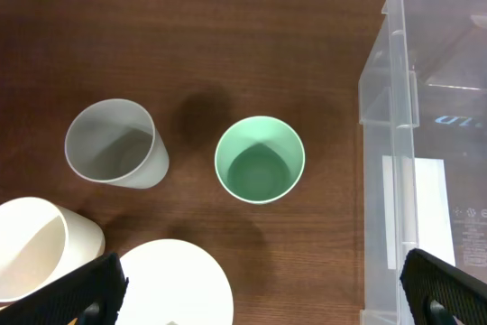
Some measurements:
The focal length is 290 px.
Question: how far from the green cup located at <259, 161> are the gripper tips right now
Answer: 238 millimeters.

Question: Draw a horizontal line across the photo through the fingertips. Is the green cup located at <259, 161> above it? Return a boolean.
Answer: True.

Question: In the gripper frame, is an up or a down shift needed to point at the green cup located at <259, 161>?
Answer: Down.

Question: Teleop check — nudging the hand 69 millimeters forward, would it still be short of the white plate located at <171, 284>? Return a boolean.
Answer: True

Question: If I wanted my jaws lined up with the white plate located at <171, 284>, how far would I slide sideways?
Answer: Left 95 millimeters.

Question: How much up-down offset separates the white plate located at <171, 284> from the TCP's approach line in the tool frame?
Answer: Down 166 millimeters.

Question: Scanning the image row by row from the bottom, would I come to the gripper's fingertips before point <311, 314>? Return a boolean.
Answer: False.

